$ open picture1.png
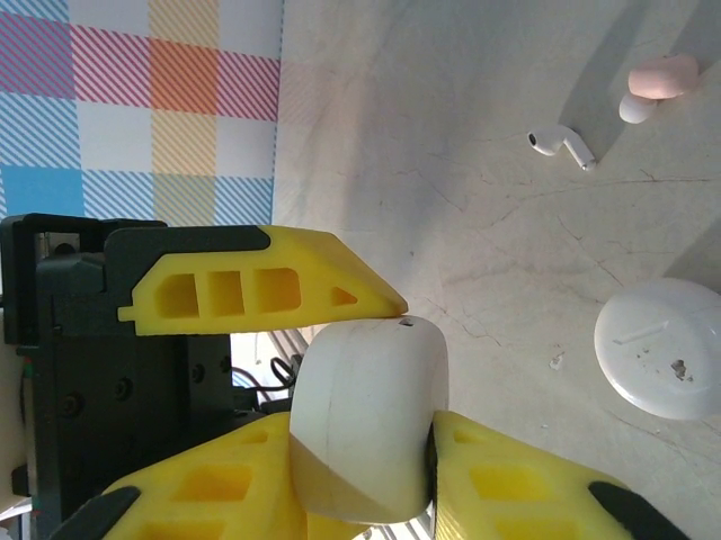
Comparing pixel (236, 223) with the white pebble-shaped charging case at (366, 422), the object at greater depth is pixel (236, 223).
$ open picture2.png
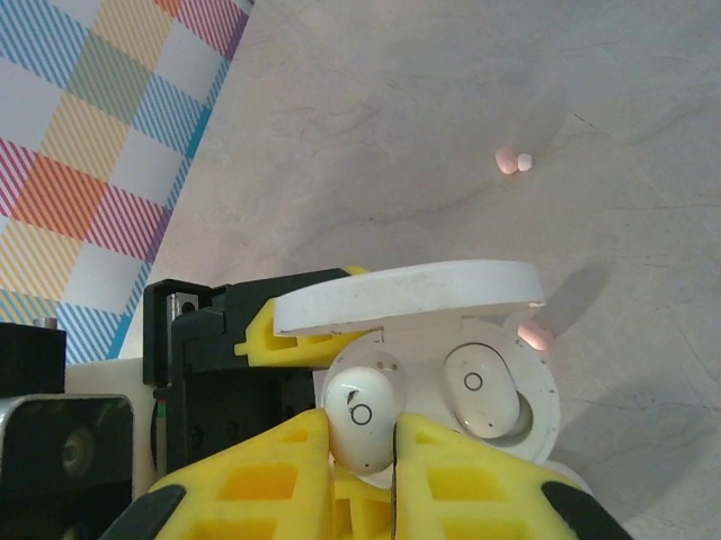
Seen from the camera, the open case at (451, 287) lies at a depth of 8 cm.
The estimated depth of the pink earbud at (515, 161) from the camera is 32 cm.
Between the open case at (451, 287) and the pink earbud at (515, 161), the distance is 27 cm.
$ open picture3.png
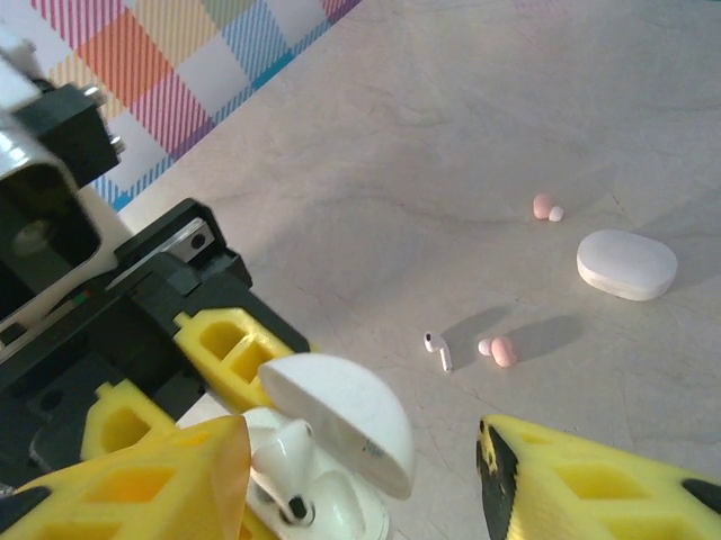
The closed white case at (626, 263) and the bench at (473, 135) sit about 21 cm from each other.
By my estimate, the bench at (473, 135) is 44 cm from the camera.
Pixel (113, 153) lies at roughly 11 cm from the camera.
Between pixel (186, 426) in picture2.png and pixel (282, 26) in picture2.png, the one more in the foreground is pixel (186, 426) in picture2.png.
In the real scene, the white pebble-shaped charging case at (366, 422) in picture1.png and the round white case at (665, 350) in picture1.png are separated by 12 cm, point to point.
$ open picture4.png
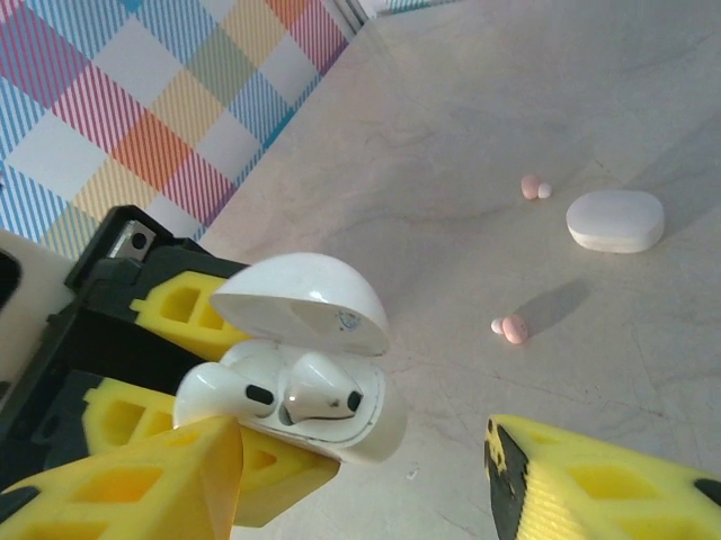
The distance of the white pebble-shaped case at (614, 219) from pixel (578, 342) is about 9 cm.
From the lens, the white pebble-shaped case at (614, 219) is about 30 cm away.
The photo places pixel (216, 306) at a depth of 11 cm.
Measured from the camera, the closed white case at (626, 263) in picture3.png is 29 cm away.
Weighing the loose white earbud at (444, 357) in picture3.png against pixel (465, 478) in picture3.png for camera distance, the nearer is pixel (465, 478) in picture3.png.
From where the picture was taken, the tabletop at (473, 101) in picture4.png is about 49 cm away.
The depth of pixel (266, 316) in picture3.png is 13 cm.
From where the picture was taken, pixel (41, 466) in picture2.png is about 8 cm away.
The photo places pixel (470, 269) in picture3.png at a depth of 36 cm.
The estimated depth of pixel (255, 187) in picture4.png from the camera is 68 cm.
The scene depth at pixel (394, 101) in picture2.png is 42 cm.
